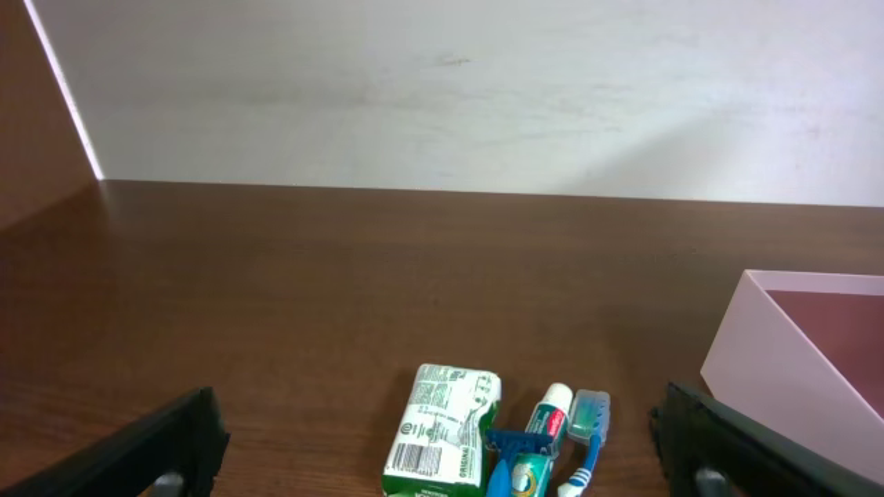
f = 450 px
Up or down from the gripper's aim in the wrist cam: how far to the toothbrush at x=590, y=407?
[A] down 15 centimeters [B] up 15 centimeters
[A]
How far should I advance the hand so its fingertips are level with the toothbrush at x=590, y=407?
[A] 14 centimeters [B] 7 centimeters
[A]
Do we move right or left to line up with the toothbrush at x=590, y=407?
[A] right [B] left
[A]
